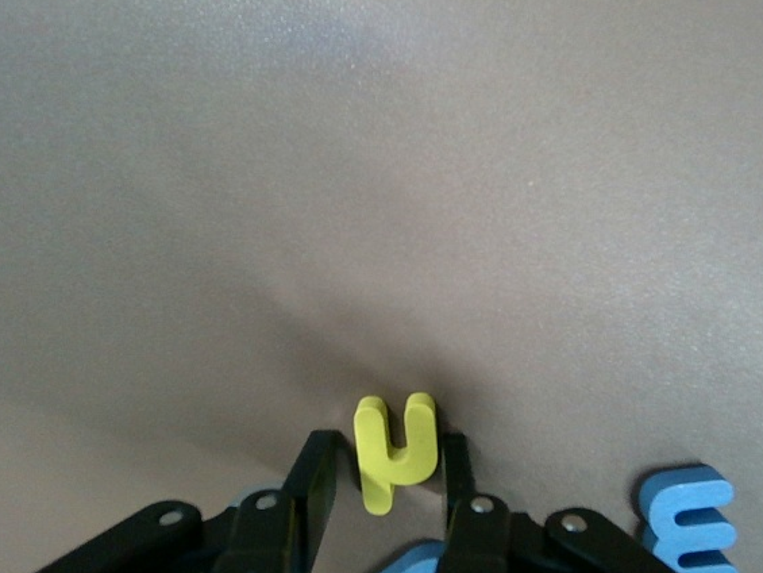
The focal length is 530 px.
> If someone at the camera is told to take the leftmost of the two, which do they pick, the blue lowercase letter at (686, 529) or the yellow lowercase letter at (393, 453)?
The yellow lowercase letter.
> Of two statements, 'the blue lowercase letter at (686, 529) is left of the centre' and 'the blue lowercase letter at (686, 529) is right of the centre', which is true, the first or the second?
The second.
